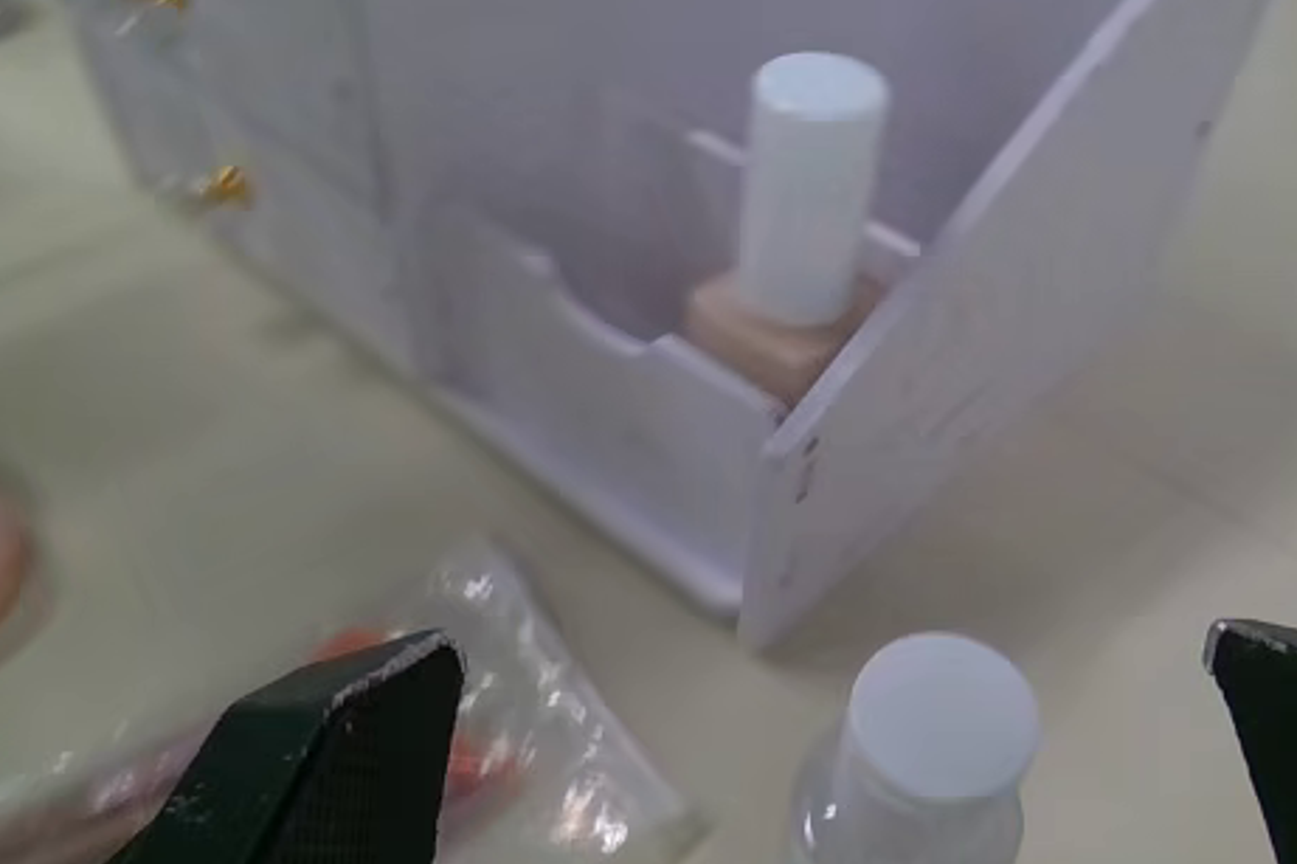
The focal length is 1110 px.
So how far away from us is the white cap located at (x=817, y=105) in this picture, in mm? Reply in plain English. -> The white cap located at (x=817, y=105) appears at a camera distance of 189 mm.
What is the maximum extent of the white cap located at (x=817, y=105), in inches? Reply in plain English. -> The physical length of the white cap located at (x=817, y=105) comes to roughly 1.9 in.
